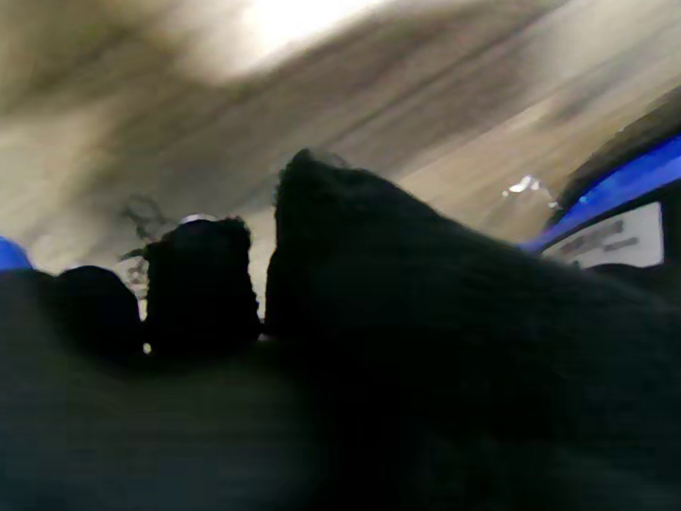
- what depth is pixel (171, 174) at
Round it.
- Around 4 inches.
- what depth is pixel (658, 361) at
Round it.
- Around 3 inches.
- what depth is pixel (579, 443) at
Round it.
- Around 3 inches.
